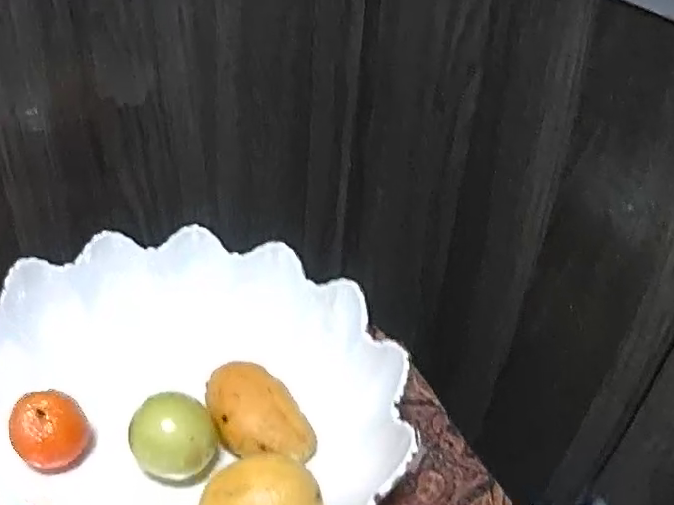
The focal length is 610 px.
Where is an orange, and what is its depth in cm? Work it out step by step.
Position in the image: (51, 435)
Endpoints: (30, 393), (67, 468)
Apparent size = √((67 - 30)² + (468 - 393)²) = 84 px
Actual size ≈ 4.7 cm
Distance from the camera = focal length × actual size / apparent size = 610 × 4.7 / 84 = 34.1 cm
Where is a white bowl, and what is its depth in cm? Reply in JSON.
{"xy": [128, 323], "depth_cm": 40.7}
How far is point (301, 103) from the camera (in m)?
0.545
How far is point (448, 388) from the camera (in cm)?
53.4
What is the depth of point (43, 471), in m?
0.338
